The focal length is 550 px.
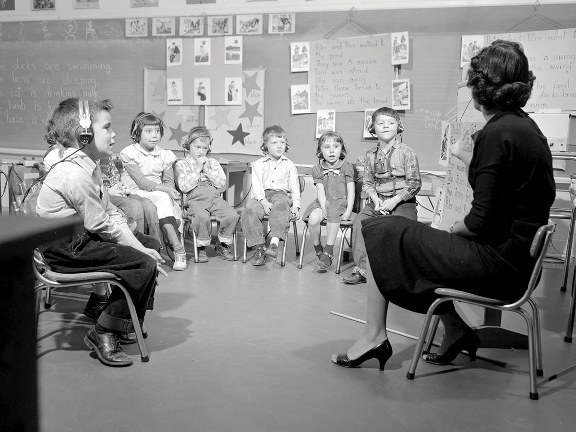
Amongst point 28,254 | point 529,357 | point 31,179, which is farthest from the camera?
point 31,179

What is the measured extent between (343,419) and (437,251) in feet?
2.32

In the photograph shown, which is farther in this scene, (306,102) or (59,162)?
(306,102)

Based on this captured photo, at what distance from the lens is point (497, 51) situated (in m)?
2.08

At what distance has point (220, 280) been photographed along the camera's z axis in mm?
3762

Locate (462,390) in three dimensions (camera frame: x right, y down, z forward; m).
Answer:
(0.68, 0.69, 2.16)

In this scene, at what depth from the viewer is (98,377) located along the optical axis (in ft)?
7.20

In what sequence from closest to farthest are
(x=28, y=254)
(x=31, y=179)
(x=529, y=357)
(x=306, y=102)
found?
(x=28, y=254), (x=529, y=357), (x=31, y=179), (x=306, y=102)

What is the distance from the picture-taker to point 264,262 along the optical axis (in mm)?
4246

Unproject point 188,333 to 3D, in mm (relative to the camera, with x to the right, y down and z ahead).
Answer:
(-490, 580, 2723)

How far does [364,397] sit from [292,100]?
3.82 m

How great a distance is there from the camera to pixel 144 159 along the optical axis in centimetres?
430

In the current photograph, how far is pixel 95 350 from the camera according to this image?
2.38 meters

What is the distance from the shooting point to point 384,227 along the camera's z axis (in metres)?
2.21

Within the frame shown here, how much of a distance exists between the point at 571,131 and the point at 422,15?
165cm

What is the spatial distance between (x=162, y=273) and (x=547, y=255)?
369cm

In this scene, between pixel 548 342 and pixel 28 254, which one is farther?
pixel 548 342

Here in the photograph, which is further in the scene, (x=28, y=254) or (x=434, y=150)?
(x=434, y=150)

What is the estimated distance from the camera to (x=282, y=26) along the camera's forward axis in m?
5.40

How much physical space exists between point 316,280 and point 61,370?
199 cm

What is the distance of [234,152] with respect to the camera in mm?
5672

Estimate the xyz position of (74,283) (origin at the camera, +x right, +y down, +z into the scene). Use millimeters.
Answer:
(-889, 281, 2295)

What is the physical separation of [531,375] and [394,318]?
3.38ft
